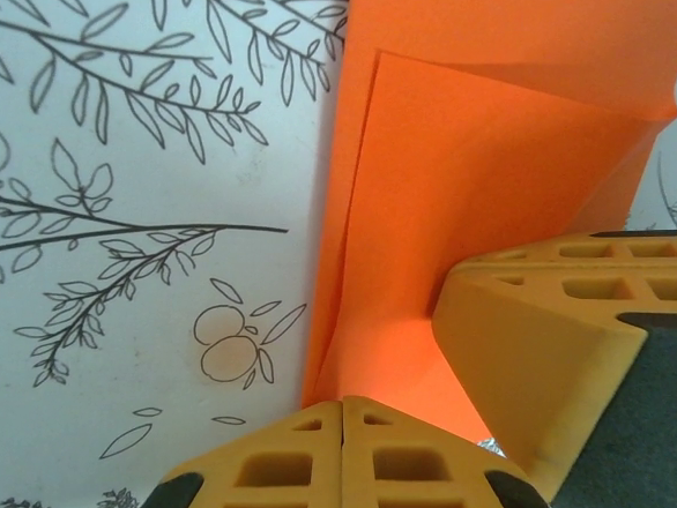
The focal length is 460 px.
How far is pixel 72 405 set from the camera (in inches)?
2.79

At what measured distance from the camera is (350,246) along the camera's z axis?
0.08m

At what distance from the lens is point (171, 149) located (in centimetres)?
6.4

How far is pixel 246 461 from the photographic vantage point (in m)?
0.07

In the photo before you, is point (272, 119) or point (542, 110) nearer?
point (272, 119)

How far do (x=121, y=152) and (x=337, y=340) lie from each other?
52mm

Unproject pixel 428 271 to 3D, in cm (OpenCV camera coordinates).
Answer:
(1.9, 0.4, 9.5)

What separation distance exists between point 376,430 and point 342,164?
4.5 centimetres

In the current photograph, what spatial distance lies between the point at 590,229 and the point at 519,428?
6.4 centimetres

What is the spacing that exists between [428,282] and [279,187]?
0.04 m

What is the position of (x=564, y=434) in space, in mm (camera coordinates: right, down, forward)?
(36, 29, 72)

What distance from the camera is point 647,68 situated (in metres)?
0.11

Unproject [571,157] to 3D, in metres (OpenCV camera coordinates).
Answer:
(0.053, -0.022, 0.103)

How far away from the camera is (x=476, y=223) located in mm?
97

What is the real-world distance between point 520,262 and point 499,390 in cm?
2.7

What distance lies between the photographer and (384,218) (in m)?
0.09

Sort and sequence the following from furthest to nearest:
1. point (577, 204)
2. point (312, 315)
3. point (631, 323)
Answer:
point (577, 204), point (312, 315), point (631, 323)

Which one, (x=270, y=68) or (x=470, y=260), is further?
(x=470, y=260)

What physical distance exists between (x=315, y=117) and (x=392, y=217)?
0.02 metres

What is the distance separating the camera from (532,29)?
0.09 metres

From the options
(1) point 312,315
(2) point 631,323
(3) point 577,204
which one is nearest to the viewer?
(2) point 631,323

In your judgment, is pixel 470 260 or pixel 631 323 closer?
pixel 631 323

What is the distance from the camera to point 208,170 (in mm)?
68
